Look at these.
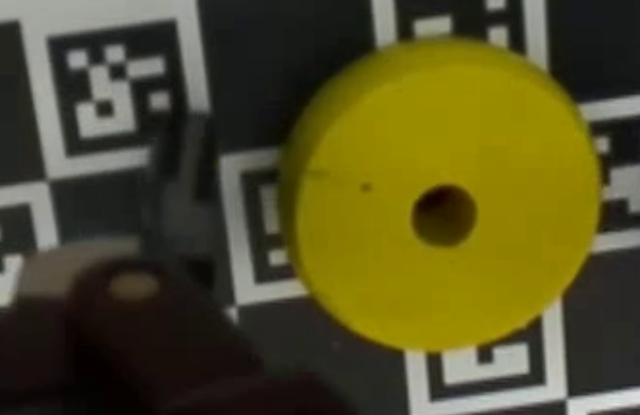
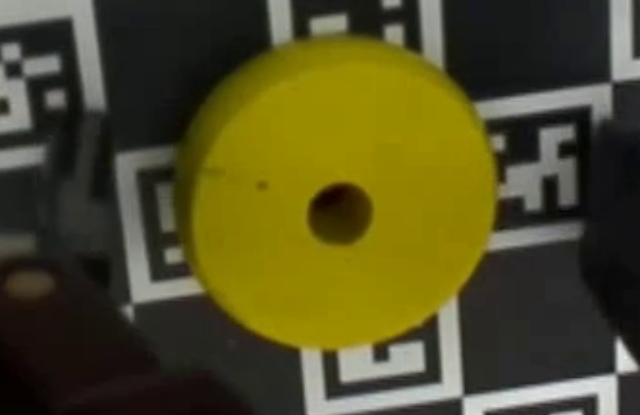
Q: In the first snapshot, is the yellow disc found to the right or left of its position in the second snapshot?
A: right
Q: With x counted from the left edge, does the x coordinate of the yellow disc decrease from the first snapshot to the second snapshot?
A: yes
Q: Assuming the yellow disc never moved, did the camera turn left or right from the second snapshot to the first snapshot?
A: left
